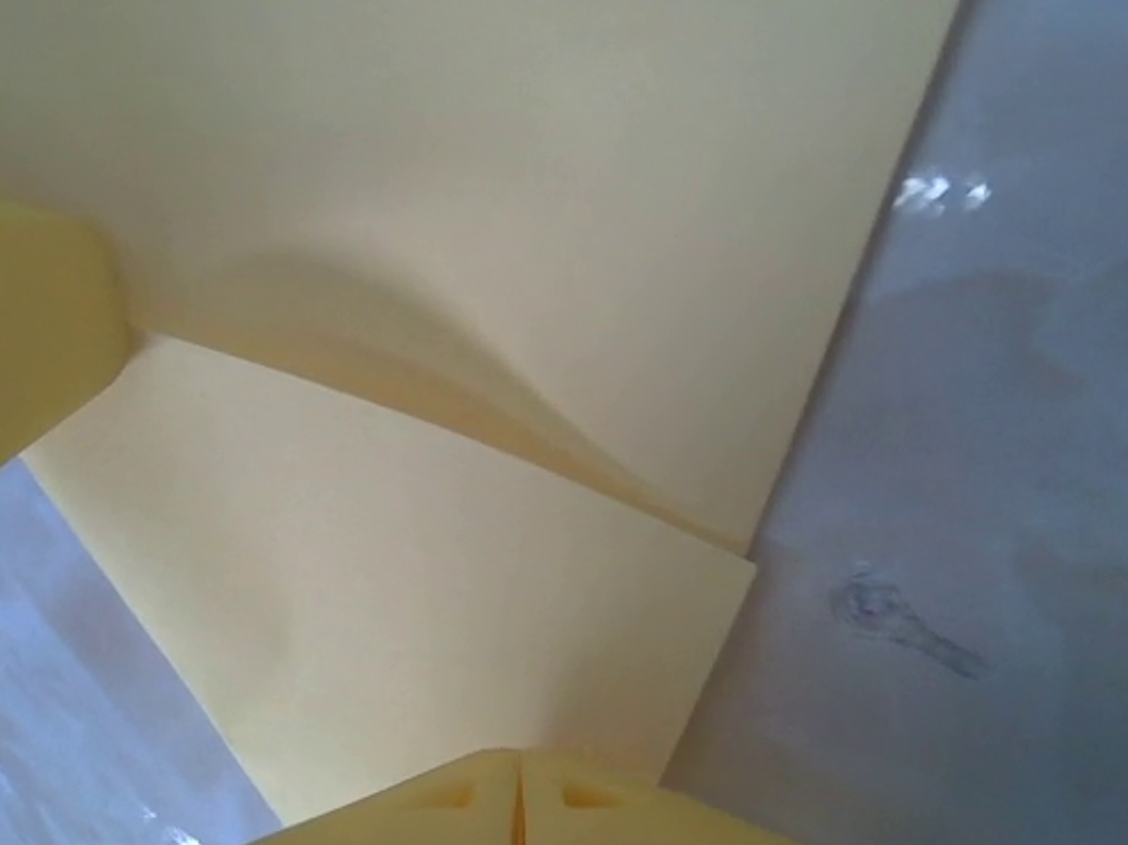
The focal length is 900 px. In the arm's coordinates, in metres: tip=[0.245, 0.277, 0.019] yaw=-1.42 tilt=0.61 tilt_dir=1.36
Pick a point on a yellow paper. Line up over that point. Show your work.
Yellow paper: pixel (384, 597)
Where the gripper would land: (563, 755)
Offset right in the image: about -0.023 m
Offset up in the image: about 0.015 m
Image right, in the arm's axes = (cos(yaw), sin(yaw)) = (cos(-1.42), sin(-1.42)) = (0.150, -0.989)
Image up, in the arm's axes = (-sin(yaw), cos(yaw)) = (0.989, 0.150)
Move = offset right * image right + offset up * image up = -0.023 * (0.150, -0.989) + 0.015 * (0.989, 0.150) = (0.011, 0.025) m
New position = tip + move = (0.245, 0.277) + (0.011, 0.025) = (0.256, 0.302) m
Distance to move = sqrt(0.011^2 + 0.025^2) = 0.027 m
Lined up before the move (within 0.02 m)? 0.027 >= 0.02, so no
